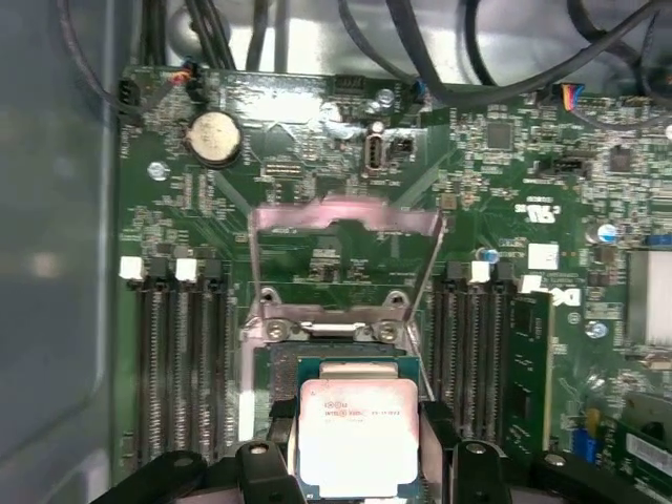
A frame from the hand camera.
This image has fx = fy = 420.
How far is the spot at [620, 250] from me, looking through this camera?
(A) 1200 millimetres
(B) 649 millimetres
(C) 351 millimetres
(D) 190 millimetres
D

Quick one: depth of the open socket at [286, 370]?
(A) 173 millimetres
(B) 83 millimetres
A

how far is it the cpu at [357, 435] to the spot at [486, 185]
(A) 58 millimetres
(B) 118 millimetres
B

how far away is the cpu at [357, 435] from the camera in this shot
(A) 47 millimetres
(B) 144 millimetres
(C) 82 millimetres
B

